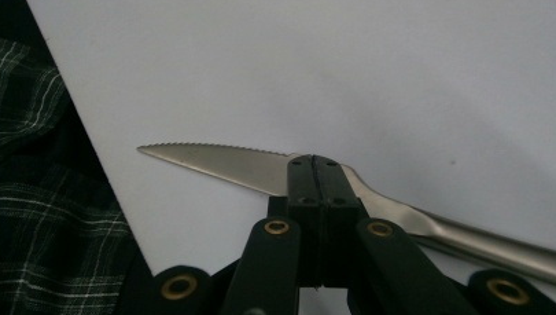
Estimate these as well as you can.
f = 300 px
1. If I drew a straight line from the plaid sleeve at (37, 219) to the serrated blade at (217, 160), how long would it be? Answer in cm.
Best guess: 15.1 cm.
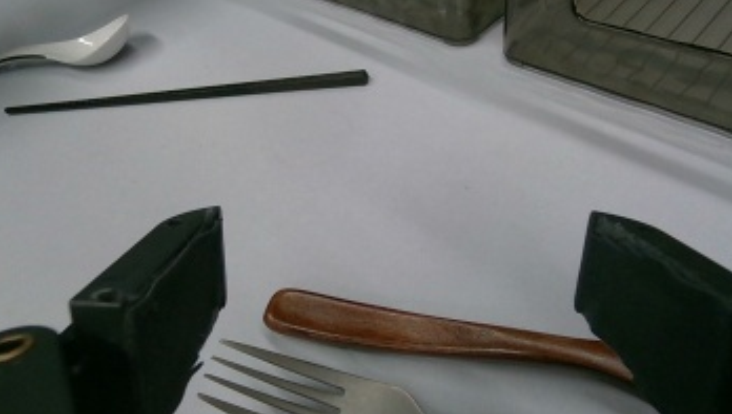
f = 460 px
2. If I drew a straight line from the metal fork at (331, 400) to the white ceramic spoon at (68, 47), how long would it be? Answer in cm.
Best guess: 30.9 cm.
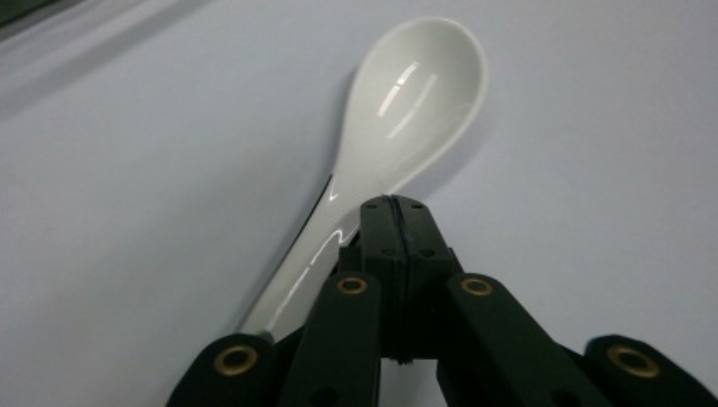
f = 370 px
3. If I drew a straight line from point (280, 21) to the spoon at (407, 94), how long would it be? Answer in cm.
Best guess: 6.4 cm.
